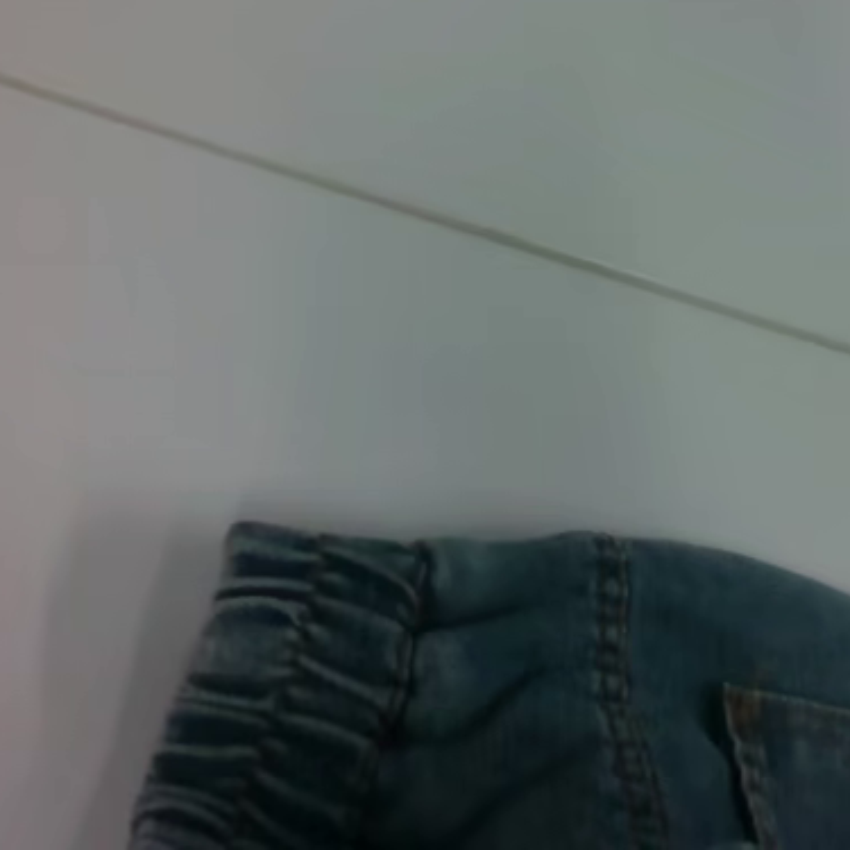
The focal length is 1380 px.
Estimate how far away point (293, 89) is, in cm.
36.2
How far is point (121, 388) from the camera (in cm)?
29.0
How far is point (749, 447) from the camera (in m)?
0.390
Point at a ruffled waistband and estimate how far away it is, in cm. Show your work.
Position in the image: (286, 692)
Edges: (190, 669), (385, 735)
Size in the image = √((385 − 190)² + (735 − 669)²) = 206 px
Physical size ≈ 4.1 cm
Distance from the camera = focal length × physical size ÷ size in the image = 1380 × 4.1 ÷ 206 = 27.5 cm
